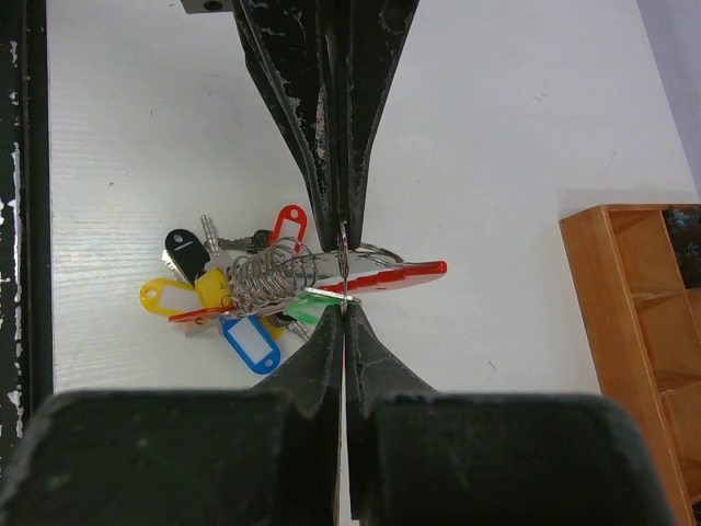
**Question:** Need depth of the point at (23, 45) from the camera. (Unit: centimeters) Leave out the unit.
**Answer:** 26.7

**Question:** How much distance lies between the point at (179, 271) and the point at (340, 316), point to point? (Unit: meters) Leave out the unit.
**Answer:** 0.179

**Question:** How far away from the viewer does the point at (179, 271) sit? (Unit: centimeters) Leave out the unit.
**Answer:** 27.3

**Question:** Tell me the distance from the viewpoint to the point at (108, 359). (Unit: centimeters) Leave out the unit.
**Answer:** 24.8

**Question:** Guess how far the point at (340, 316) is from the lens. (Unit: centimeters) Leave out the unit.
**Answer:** 13.0

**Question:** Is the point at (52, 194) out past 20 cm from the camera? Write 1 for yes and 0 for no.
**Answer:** 1

